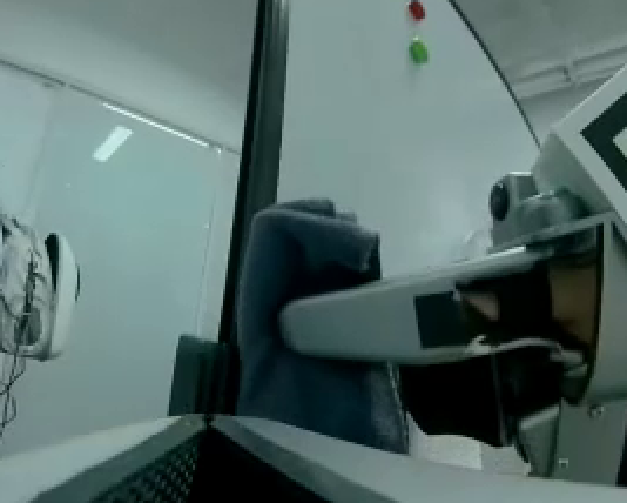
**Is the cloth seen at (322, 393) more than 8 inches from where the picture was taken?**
no

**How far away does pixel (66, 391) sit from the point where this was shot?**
153.5 centimetres

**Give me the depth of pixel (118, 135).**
188.5 centimetres

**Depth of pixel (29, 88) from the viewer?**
146.7 centimetres

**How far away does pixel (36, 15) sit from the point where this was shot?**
145.0 centimetres

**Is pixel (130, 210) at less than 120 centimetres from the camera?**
no

